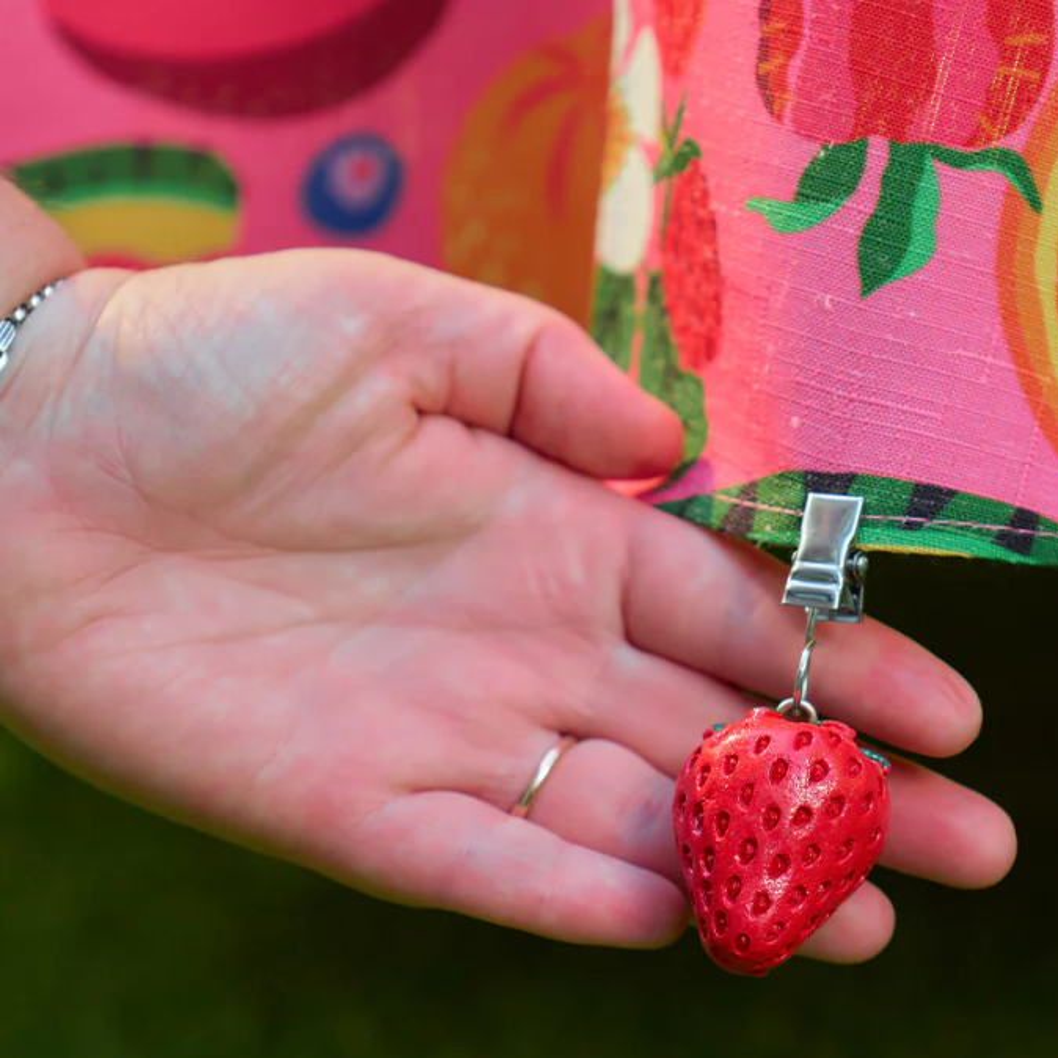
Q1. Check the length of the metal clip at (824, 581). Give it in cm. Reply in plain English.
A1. End to end, the metal clip at (824, 581) spans about 3.8 cm.

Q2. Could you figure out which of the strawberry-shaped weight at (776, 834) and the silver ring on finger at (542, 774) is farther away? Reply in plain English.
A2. Of the strawberry-shaped weight at (776, 834) and the silver ring on finger at (542, 774), the one with the larger depth is the silver ring on finger.

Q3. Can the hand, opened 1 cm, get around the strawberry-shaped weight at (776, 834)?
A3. No

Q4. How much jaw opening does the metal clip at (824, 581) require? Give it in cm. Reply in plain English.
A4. The width across the metal clip at (824, 581) works out to 1.2 cm.

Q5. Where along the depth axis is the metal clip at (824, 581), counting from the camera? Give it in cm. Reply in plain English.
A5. From the lens, the metal clip at (824, 581) is about 35.7 cm away.

